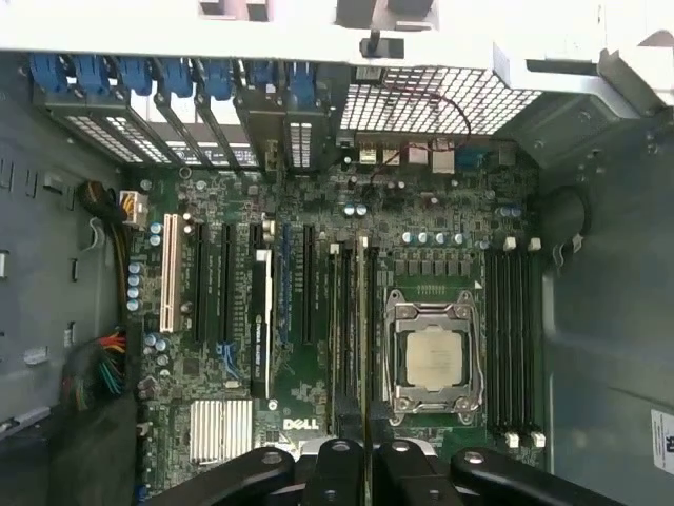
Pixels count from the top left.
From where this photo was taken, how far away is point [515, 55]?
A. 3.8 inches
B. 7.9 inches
B
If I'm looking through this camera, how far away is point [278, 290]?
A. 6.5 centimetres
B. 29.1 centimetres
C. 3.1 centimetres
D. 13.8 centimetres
B
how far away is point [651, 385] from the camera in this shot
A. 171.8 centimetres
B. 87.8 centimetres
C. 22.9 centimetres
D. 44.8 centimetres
C
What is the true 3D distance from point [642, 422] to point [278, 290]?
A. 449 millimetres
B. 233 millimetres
B
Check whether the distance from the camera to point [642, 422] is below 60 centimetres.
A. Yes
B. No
A
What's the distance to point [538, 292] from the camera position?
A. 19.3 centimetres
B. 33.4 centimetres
B
